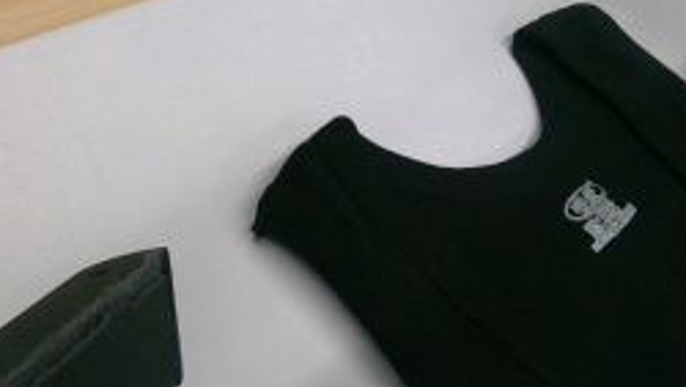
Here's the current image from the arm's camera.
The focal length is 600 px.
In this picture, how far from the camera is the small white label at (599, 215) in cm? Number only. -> 22.2
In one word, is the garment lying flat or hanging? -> Flat
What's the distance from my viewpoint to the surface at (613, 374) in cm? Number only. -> 18.3
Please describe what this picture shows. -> The picture shows a dark sleeveless garment with a small pale printed mark, lying on a white surface, with part of a dark gripper visible at the lower left.
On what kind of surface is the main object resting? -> It is resting on a plain white surface.
